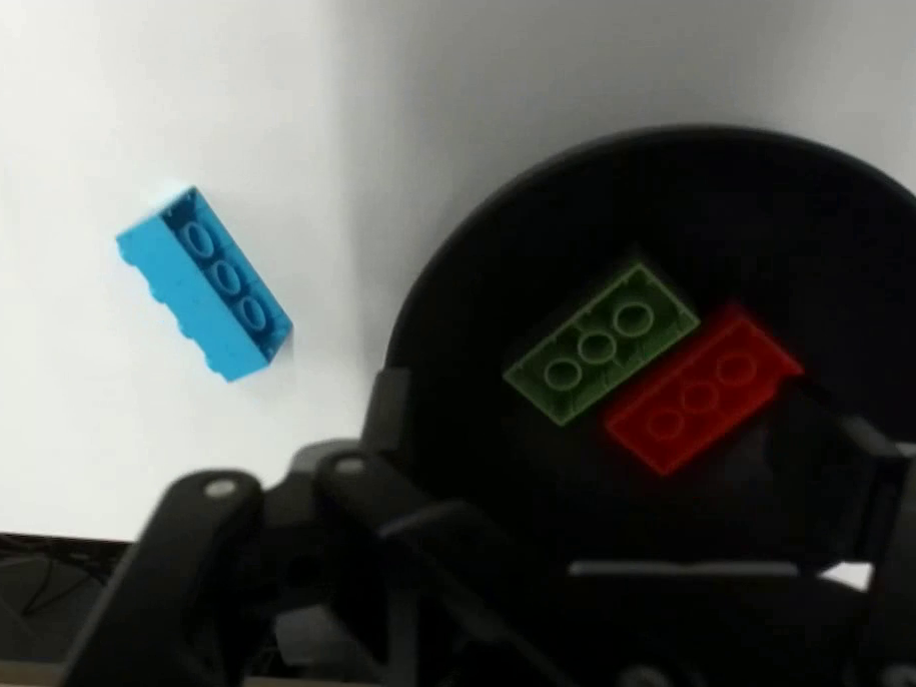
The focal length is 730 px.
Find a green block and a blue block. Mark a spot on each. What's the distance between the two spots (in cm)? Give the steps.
Green block: pixel (633, 321), depth ~ 24.9 cm
Blue block: pixel (192, 263), depth ~ 24.7 cm
Gap in the image plane ~ 15.0 cm
Depth gap = 24.9 - 24.7 = 0.2 cm
Straight-line distance = sqrt(gap in the image plane**2 + depth gap**2) = sqrt(15.0**2 + 0.2**2) = 15.0 cm
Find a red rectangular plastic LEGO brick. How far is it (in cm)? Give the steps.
Position in the image: (713, 382)
Opposite edges: (630, 450), (768, 335)
Size in the image = sqrt((768 - 630)**2 + (450 - 335)**2) = 180 px
True size ~ 6.3 cm
Depth = focal length * true size / size in the image = 730 * 6.3 / 180 = 25.6 cm
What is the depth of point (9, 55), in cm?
24.8
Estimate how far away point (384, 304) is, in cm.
27.9
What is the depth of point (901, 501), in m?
0.104
